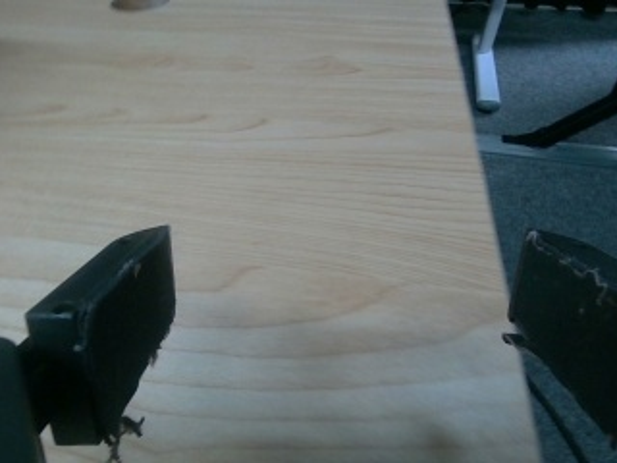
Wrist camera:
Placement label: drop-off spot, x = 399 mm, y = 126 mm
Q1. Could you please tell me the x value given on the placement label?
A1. 399 mm

Q2. Estimate the camera's range to the grey floor at 560,207. A rough figure will do.
A2. Around 105 centimetres.

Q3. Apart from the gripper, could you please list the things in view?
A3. I can see a light wooden tabletop, a grey carpeted floor, a pale metal leg and some dark objects at the right.

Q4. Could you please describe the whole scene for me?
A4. The camera looks down on a light wood-grain tabletop with nothing resting on the part in view, apart from a round dark opening near the top edge. Two dark, worn gripper fingers reach in from the left and right. Beyond the table's right edge there is a grey carpeted floor with a pale metal leg standing on it.

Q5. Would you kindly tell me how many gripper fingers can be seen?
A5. There are two gripper fingers in view.

